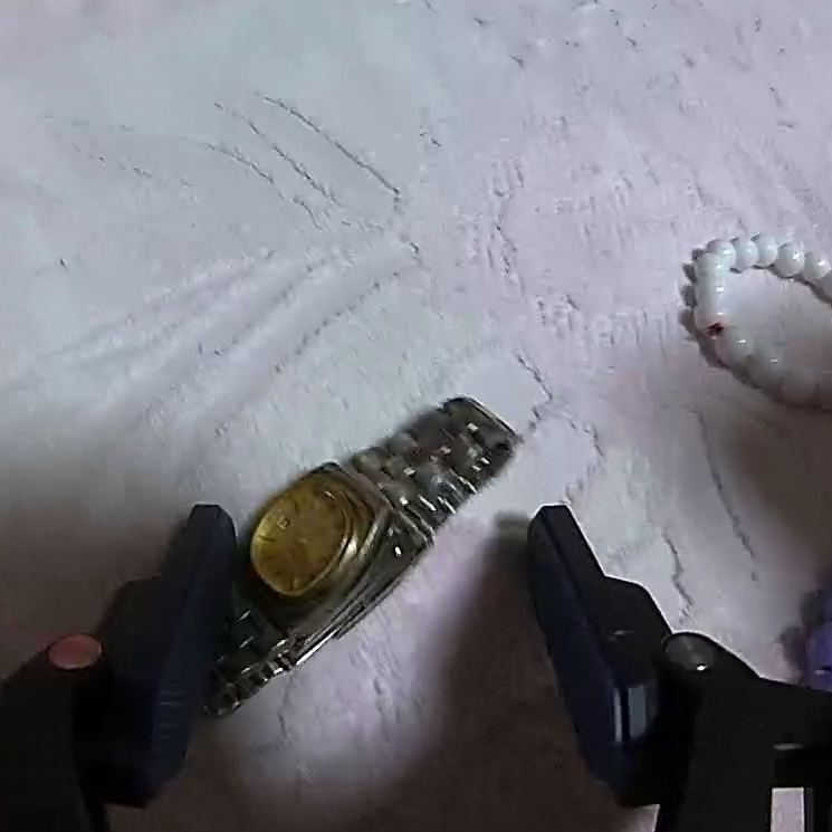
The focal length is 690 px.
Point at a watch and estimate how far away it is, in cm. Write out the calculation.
Location: (365, 564)
Opposite edges: (282, 490), (384, 596)
Apparent span = sqrt((384 - 282)**2 + (596 - 490)**2) = 147 px
Real span ~ 2.6 cm
Depth = focal length * real span / apparent span = 690 * 2.6 / 147 = 12.2 cm
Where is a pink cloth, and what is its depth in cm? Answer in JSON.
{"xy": [265, 207], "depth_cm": 18.7}
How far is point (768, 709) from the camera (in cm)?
6.2
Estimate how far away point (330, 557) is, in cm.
11.1
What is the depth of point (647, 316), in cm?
15.8
